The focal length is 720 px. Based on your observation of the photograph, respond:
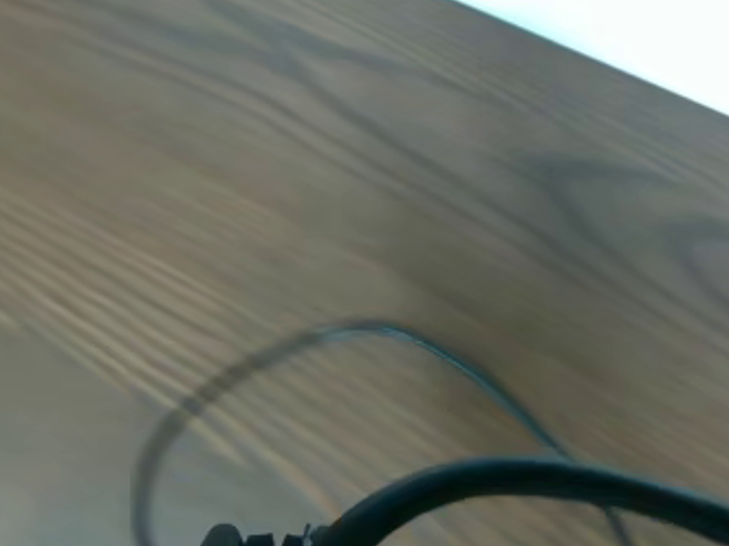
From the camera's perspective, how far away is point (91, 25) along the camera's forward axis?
49.8 cm

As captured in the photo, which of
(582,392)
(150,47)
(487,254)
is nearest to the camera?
(582,392)

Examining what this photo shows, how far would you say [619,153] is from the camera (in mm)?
486

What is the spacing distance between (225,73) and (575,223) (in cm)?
24.9

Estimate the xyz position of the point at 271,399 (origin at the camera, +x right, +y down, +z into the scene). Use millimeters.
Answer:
(-53, 72, 400)

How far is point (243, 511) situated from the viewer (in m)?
0.373

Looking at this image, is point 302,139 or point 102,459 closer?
point 102,459

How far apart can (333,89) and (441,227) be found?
123 millimetres

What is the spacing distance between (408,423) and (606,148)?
0.225 meters

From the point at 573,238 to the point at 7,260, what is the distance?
348 mm

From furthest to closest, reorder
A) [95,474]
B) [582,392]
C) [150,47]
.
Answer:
[150,47]
[582,392]
[95,474]

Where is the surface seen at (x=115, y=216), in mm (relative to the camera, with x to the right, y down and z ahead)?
(-157, -35, 438)

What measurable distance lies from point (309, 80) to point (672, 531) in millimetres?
348

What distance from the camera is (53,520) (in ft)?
1.186

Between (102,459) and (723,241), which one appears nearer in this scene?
(102,459)

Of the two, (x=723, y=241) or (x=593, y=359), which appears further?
(x=723, y=241)

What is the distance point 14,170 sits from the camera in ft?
1.463

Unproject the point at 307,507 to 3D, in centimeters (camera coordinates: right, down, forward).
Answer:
(-3.1, 12.6, 37.7)

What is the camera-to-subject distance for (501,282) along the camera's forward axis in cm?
44.1

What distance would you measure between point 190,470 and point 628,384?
251 millimetres

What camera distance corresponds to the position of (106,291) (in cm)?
41.7

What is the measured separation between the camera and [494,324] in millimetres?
430

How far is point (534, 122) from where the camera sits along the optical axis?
0.491m
